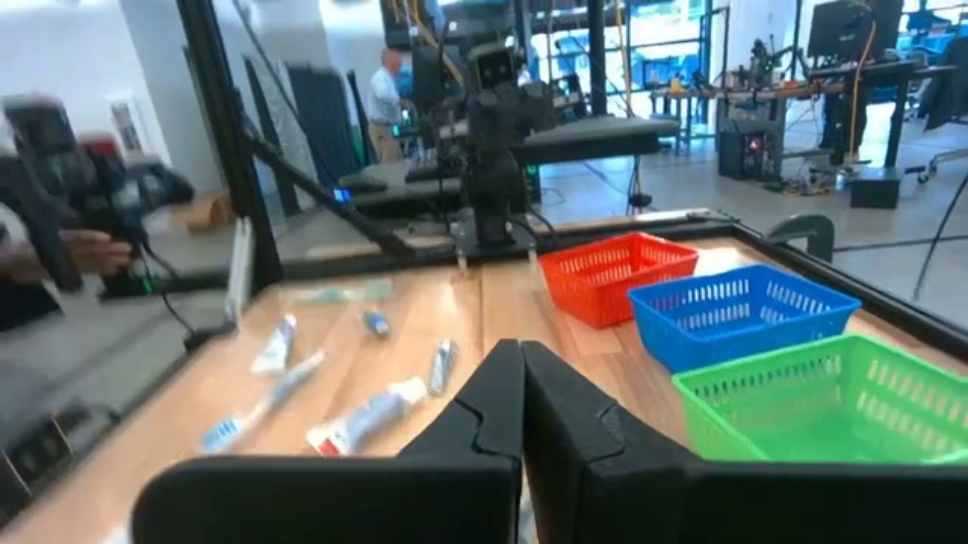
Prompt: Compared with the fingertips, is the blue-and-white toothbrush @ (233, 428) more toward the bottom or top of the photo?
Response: Bottom.

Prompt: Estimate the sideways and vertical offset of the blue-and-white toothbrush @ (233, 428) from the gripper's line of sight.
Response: 8.3 inches to the left, 7.9 inches down.

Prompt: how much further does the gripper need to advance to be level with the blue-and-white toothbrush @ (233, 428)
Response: 9.2 inches.

